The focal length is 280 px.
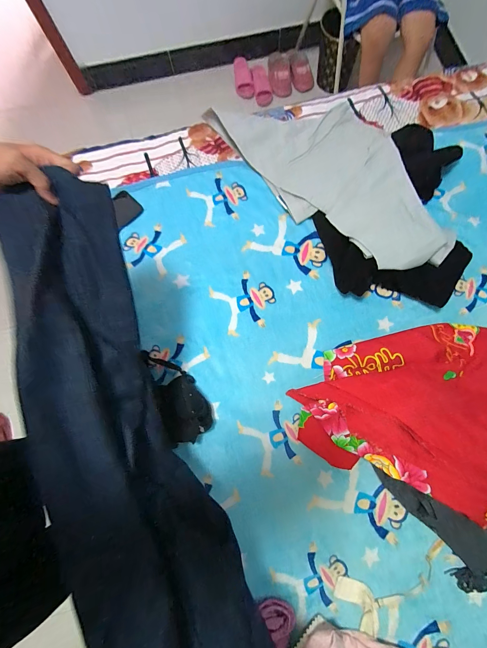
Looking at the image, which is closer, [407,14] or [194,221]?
[194,221]

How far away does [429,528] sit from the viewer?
52.5cm

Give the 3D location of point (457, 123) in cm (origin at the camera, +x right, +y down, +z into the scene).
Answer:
(63.6, -58.0, 85.2)

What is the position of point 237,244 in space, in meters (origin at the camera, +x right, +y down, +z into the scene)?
(-0.011, -0.192, 0.758)

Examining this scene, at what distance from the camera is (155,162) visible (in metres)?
0.887

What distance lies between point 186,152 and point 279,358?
0.654m

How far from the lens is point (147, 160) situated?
89.4 centimetres

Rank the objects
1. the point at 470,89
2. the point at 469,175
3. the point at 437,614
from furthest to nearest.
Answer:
the point at 470,89 → the point at 469,175 → the point at 437,614

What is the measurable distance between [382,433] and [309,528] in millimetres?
255

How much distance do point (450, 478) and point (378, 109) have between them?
1.021 meters

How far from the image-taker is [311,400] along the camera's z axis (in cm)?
59.3

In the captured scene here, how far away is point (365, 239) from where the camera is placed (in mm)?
650

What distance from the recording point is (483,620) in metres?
0.471

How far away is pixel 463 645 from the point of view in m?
0.458

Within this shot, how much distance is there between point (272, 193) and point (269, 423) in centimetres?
60.1

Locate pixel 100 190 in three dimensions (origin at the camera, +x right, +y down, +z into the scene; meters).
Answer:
(-0.187, -0.171, 0.421)

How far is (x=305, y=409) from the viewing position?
1.968 ft

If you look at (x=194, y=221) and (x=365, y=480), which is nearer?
(x=365, y=480)

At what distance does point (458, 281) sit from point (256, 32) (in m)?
1.921

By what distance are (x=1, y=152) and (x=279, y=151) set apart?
2.065ft

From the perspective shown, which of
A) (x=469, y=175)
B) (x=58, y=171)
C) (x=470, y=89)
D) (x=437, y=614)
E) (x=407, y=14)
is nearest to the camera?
(x=58, y=171)

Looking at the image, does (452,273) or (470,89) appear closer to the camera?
(452,273)

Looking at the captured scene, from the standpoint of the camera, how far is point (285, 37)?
181.8 centimetres
